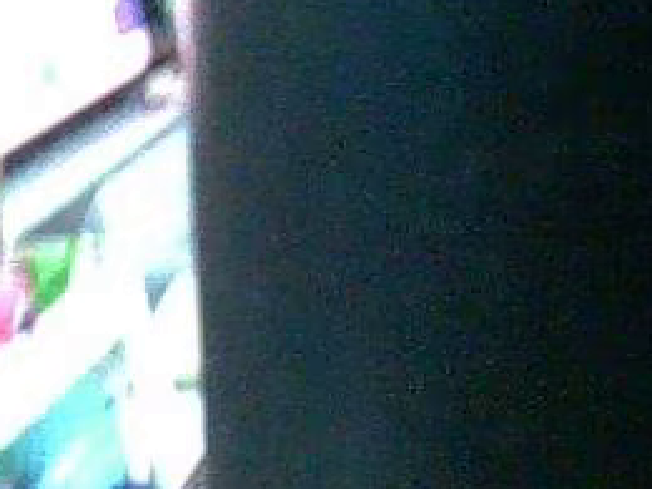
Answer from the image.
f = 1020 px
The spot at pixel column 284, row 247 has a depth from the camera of 55 mm.
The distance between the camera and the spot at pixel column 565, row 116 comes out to 51 mm.
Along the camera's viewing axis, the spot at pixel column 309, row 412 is 57 mm out.
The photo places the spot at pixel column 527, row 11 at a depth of 50 mm.
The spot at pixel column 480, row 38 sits 51 mm from the camera.
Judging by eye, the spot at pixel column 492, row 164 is 52 mm from the camera.
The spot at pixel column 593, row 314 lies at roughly 53 mm from the camera.
